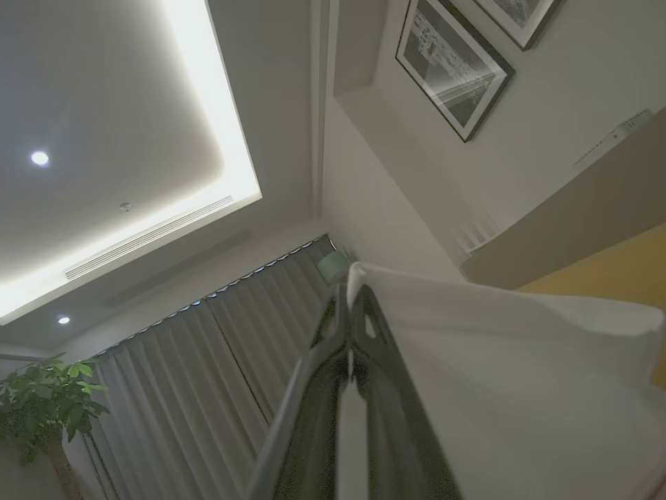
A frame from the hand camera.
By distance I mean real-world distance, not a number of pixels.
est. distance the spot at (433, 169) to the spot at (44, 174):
2.2 m.
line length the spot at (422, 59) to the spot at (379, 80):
0.5 m.
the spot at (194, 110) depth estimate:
2.1 m.
